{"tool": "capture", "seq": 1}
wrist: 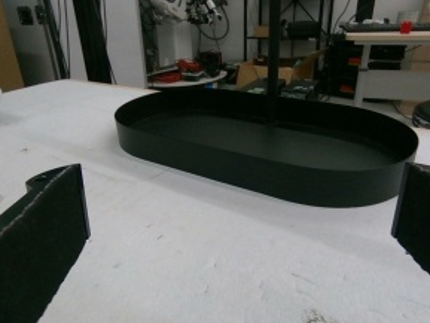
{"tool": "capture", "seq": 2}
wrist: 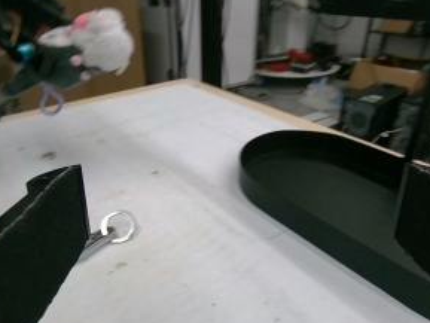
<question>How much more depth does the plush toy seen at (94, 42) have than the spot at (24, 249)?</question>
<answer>22.5 centimetres.</answer>
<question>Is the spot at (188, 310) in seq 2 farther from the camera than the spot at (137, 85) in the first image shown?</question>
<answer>No.</answer>
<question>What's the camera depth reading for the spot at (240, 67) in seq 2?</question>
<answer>255.1 centimetres.</answer>
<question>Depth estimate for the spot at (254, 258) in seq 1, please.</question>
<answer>18.5 centimetres.</answer>
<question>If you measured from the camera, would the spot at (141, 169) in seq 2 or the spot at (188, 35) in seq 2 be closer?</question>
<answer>The spot at (141, 169) in seq 2.</answer>
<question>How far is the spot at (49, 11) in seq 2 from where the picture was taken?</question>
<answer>33.3 centimetres.</answer>
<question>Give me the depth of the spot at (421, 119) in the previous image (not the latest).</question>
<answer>96.8 centimetres.</answer>
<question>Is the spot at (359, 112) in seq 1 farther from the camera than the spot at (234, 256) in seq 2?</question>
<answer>Yes.</answer>
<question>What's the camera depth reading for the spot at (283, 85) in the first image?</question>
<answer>182.6 centimetres.</answer>
